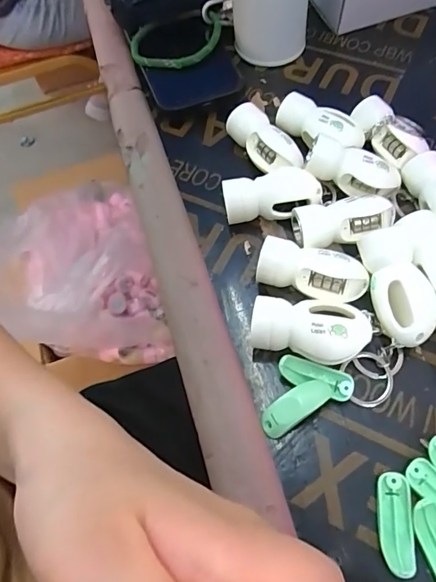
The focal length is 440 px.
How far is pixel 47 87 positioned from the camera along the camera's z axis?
4.643ft

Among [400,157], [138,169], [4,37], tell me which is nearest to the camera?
[400,157]

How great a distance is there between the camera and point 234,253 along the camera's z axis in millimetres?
298

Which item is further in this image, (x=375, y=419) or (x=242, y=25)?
(x=242, y=25)

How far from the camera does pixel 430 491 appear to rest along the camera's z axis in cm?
22.5

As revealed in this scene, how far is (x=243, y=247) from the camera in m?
0.300

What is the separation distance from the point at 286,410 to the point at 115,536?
121 mm

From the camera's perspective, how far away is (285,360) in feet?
0.822

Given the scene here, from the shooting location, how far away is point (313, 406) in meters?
0.240

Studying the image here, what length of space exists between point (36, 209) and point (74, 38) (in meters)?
0.381

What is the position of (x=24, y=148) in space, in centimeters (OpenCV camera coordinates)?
(-59.4, -44.4, 137.2)

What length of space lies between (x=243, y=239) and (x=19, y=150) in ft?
4.304

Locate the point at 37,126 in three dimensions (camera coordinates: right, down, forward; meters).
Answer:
(-0.553, -0.509, 1.357)

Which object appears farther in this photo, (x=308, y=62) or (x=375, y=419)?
(x=308, y=62)

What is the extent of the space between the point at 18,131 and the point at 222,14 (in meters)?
1.181

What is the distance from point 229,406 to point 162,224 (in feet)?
0.422

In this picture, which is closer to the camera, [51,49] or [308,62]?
[308,62]

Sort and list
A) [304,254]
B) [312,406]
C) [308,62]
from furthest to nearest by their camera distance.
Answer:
[308,62] > [304,254] > [312,406]

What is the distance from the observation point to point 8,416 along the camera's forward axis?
0.656ft

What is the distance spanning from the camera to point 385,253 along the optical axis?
24.7 centimetres

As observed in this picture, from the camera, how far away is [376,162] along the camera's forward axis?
11.03 inches

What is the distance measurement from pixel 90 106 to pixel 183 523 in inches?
49.24

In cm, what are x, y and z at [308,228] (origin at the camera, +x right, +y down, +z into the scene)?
(5.8, -4.0, 27.7)
